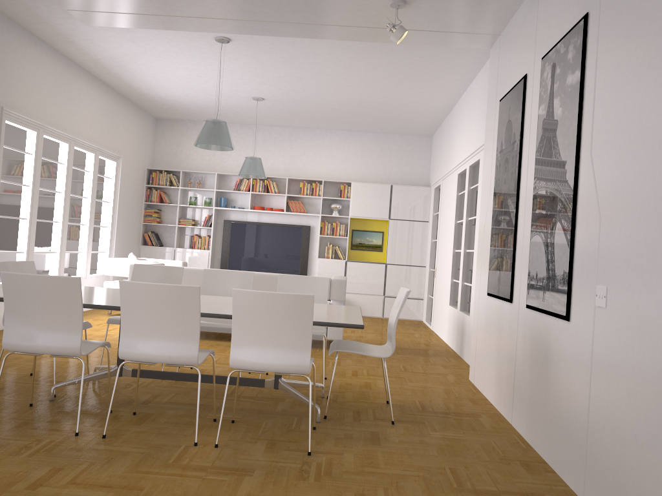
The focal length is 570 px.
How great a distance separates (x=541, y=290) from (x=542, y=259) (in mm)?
202

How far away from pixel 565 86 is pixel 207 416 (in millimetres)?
3157

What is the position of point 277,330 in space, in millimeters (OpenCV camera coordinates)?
(-312, 546, 3314)

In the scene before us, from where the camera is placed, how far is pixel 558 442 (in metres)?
3.30

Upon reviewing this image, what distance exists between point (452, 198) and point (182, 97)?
466 centimetres

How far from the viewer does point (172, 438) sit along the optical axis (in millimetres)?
3415

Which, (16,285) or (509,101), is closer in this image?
(16,285)

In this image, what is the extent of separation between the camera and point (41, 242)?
740 cm

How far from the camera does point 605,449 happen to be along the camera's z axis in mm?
2717

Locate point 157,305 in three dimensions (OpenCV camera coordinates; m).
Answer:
(-1.00, 0.40, 3.31)

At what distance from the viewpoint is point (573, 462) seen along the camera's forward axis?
3067 mm

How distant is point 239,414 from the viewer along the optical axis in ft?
13.0

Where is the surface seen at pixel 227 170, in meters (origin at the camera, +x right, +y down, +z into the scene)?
(-2.00, -1.26, 11.11)

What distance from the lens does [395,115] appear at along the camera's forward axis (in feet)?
31.3

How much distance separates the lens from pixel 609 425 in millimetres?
2688

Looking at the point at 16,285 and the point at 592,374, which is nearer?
the point at 592,374

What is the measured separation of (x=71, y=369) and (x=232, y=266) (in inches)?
236

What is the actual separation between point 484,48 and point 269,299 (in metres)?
3.87

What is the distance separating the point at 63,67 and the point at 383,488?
6.95 metres

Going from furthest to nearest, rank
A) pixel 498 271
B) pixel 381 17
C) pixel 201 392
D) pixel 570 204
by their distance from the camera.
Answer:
pixel 381 17, pixel 498 271, pixel 201 392, pixel 570 204

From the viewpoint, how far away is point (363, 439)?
11.9ft

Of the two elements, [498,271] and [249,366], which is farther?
[498,271]

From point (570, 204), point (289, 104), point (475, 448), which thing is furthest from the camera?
point (289, 104)
